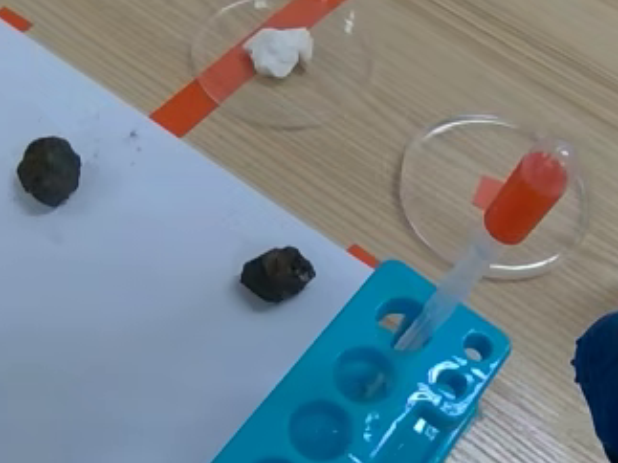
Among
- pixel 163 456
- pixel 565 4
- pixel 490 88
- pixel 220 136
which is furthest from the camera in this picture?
pixel 565 4

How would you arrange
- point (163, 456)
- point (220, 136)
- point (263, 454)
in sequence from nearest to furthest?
point (263, 454) < point (163, 456) < point (220, 136)

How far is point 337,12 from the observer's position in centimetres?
42.0

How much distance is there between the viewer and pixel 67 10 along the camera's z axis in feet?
1.332

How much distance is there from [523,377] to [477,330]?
8.6cm

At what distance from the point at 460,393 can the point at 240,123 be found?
0.195 m

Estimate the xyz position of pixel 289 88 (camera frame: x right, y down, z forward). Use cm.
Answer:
(-0.9, -7.0, 38.7)

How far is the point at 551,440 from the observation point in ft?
0.958

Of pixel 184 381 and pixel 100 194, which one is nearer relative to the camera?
pixel 184 381

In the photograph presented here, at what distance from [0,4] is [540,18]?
0.946 ft

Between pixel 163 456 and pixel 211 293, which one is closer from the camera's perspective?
pixel 163 456

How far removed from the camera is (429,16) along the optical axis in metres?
0.424

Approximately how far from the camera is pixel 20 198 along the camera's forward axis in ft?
1.115

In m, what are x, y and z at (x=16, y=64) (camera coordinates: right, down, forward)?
(-0.142, -0.080, 0.383)

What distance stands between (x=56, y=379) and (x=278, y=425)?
12.0 centimetres

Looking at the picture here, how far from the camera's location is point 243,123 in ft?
1.221

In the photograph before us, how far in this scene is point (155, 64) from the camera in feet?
1.277

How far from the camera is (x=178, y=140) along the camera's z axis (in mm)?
363

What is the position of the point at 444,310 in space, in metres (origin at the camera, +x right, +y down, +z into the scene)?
(0.041, 0.024, 0.225)

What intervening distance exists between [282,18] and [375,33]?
0.050m

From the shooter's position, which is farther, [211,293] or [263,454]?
[211,293]

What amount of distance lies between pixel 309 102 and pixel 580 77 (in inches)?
5.89

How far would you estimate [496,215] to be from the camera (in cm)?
17.8
